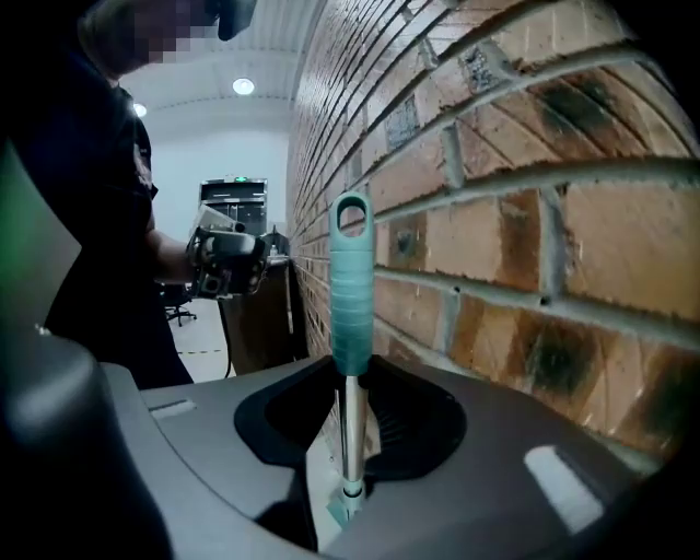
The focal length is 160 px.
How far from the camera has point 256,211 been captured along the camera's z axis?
3.684 meters

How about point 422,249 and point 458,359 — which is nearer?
point 458,359

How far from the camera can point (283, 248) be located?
2.053 meters

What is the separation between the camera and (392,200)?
151 mm

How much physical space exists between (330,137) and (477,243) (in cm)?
40.2

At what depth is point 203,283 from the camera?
206 millimetres

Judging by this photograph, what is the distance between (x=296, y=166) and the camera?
3.342ft

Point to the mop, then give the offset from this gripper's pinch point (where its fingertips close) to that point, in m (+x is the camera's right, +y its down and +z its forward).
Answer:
(350, 295), offset (0.006, -0.043, -0.014)

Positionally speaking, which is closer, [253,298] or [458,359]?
[458,359]

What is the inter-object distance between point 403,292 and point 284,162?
4970 millimetres

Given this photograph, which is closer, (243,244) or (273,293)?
(243,244)

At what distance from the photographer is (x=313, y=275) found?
0.562 metres

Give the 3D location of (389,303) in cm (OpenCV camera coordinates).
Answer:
(3.8, 2.7, 16.8)

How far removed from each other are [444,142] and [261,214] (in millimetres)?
4603

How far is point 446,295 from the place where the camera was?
0.342 feet

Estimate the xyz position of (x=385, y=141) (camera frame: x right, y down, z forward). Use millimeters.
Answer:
(35, -146, 147)

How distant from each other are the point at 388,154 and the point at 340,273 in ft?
0.467

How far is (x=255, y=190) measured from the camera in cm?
356.3

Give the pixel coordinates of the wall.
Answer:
(525, 272)
